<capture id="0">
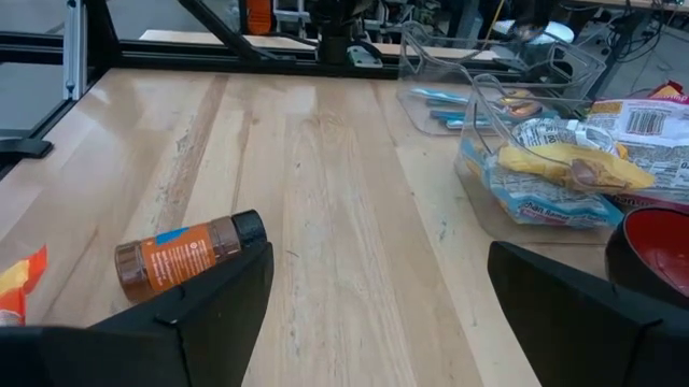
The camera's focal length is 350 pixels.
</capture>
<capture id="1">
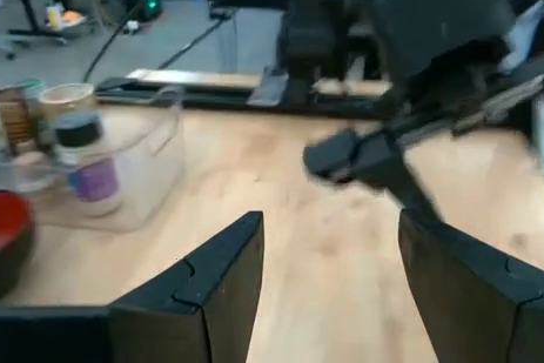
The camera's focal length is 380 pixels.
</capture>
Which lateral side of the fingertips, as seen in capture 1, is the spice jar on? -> left
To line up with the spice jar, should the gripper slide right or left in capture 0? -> left
